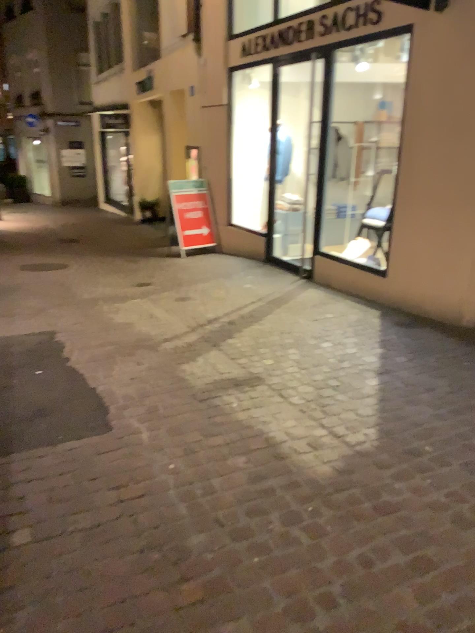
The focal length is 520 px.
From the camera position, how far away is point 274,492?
224 centimetres

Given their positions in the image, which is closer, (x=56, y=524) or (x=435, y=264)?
(x=56, y=524)

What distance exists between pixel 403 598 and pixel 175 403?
5.63ft

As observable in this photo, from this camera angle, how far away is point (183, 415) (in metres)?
2.93

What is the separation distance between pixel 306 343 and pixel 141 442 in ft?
5.93

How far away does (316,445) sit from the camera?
2.62 metres

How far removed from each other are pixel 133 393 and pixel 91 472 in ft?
2.87

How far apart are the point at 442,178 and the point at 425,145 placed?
1.06ft

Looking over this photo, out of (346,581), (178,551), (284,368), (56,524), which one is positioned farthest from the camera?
(284,368)

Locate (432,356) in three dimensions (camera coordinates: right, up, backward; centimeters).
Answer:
(141, -33, -373)

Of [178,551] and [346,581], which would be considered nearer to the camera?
[346,581]

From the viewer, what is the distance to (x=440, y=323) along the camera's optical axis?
14.6ft

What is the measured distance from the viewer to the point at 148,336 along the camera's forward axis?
169 inches

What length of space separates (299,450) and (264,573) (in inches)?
33.4

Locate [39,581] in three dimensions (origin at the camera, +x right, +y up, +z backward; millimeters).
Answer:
(-661, -912, -1745)

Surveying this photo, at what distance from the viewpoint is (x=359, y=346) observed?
3979mm

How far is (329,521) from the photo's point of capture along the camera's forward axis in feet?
6.71

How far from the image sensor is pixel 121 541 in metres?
1.93

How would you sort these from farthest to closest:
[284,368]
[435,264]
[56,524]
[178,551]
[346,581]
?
[435,264] > [284,368] > [56,524] > [178,551] > [346,581]

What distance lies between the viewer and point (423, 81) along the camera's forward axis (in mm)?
4246

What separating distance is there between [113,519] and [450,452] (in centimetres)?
160

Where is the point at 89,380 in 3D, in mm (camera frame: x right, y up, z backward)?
(-973, -470, -3428)

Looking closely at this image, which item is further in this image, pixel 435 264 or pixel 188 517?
pixel 435 264
